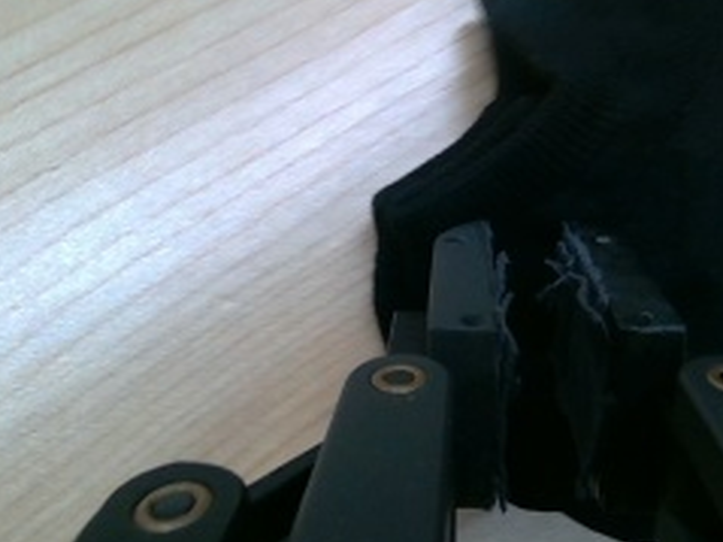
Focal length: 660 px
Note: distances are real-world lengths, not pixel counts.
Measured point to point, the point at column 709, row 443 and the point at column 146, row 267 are 8.9 centimeters apart.
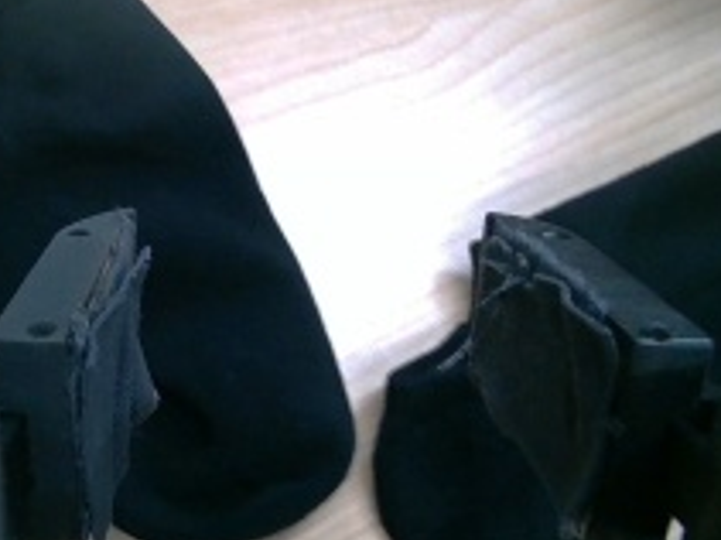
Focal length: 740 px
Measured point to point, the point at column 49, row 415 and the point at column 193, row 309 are 8.7 centimeters apart.
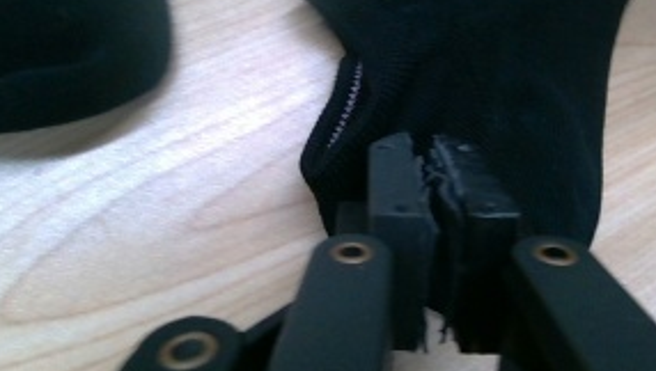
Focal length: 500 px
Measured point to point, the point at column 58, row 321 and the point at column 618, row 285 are 9.8 centimeters apart.
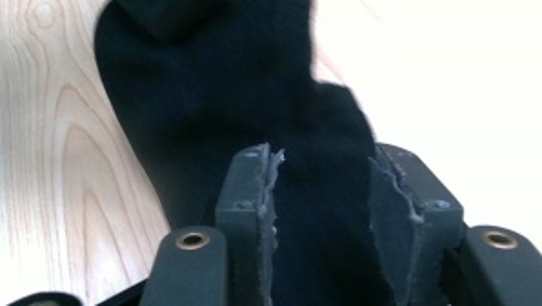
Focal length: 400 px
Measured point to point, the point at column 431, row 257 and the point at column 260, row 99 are 6.4 centimeters apart.
